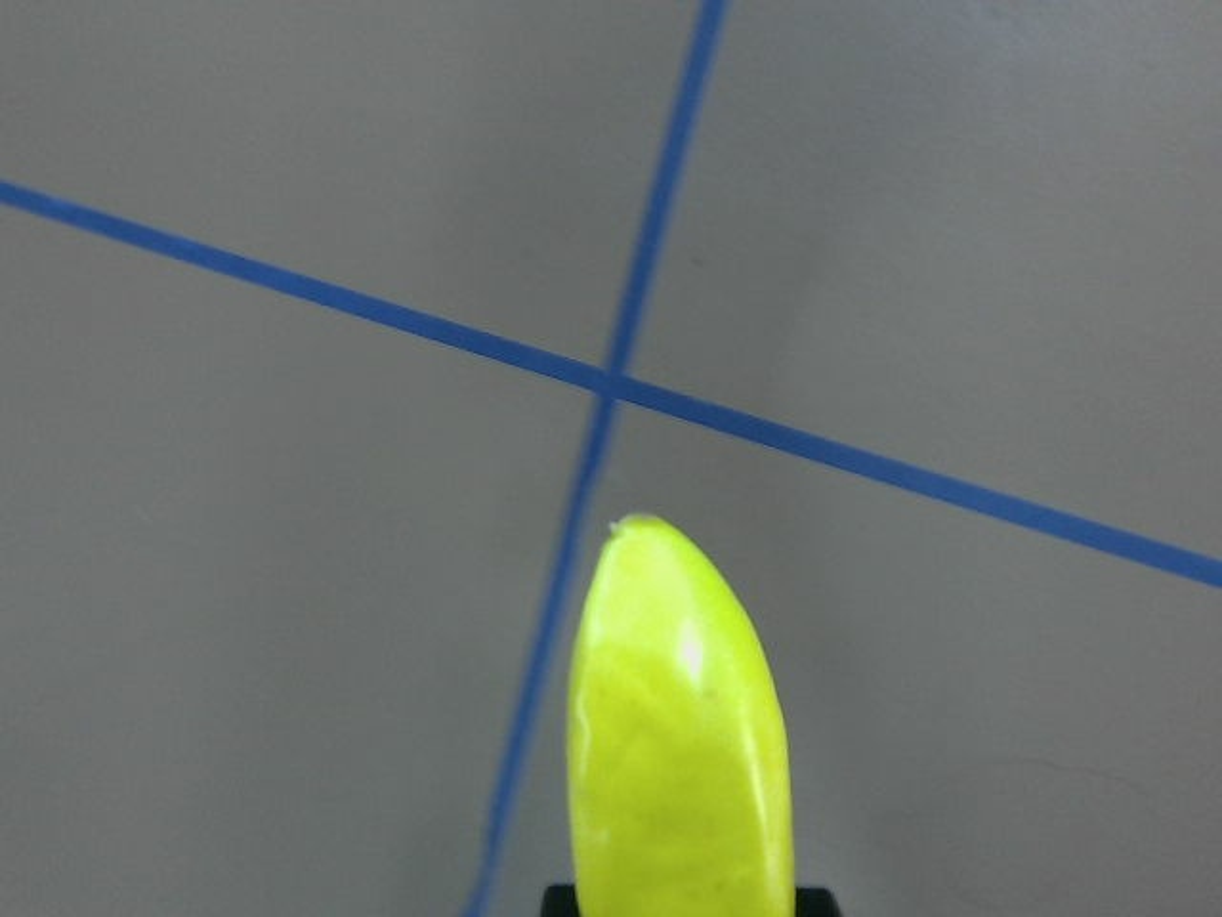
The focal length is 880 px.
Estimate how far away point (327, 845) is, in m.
0.404
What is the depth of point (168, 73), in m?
0.394
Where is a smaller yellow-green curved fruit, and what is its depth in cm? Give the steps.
Pixel: (676, 730)
Edge pixels: (570, 721), (780, 713)
Size in pixels = √((780 − 570)² + (721 − 713)²) = 210 px
Actual size ≈ 3.7 cm
Depth = focal length × actual size / size in pixels = 880 × 3.7 / 210 = 15.5 cm
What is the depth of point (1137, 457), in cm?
30.4
